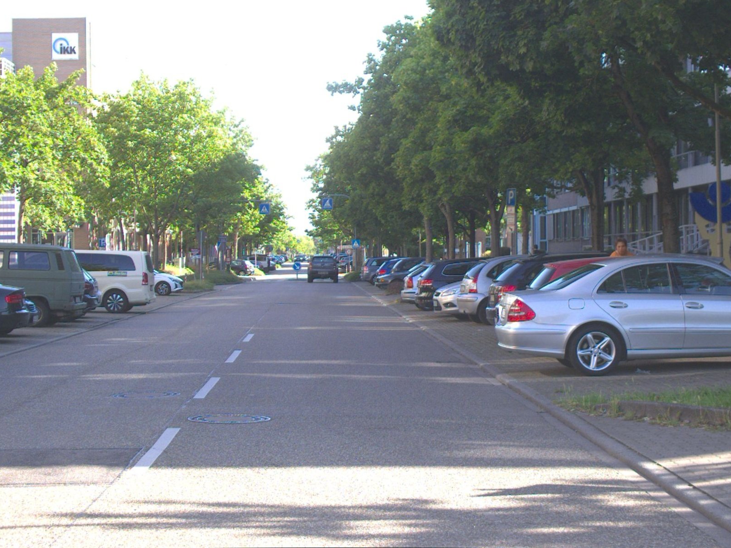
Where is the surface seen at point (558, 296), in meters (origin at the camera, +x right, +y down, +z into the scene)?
(2.40, 0.28, 19.52)

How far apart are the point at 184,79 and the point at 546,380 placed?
59709 millimetres

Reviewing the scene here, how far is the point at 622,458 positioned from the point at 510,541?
3.91 m

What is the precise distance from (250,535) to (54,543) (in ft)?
3.48

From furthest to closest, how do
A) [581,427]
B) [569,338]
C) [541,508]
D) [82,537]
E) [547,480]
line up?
[569,338]
[581,427]
[547,480]
[541,508]
[82,537]

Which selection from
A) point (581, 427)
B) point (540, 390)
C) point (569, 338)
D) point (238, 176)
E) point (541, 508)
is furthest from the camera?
point (238, 176)

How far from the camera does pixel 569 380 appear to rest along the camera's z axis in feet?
63.3

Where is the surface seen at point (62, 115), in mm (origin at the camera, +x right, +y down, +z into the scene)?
(-13269, -6899, 68409)

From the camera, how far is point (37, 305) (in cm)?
2958

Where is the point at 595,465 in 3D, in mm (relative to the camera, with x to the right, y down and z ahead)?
(1730, 1432, 11818)

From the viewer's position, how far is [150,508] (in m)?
9.56

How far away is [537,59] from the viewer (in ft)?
89.5

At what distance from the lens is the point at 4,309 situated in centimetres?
2903

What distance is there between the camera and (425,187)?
50.7m

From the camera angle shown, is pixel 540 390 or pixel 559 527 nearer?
pixel 559 527

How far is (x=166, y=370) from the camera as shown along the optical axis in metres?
21.5

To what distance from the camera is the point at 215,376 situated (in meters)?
20.3

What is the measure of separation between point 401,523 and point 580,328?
34.7 ft

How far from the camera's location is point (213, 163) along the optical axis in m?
74.4

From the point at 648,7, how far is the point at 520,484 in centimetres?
1362

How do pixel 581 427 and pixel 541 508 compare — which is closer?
pixel 541 508

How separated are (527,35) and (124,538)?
877 inches

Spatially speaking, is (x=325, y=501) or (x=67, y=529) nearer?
(x=67, y=529)
